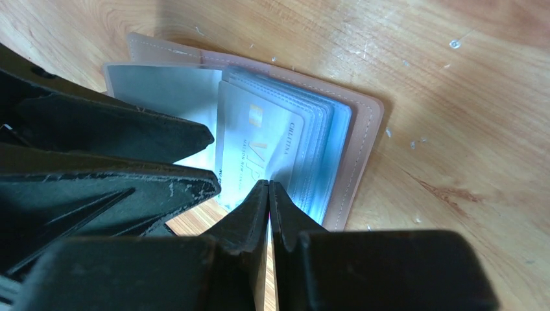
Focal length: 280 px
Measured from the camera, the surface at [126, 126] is 0.136 meters away.
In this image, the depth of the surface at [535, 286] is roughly 0.111 meters.
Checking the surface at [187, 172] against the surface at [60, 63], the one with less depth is the surface at [187, 172].
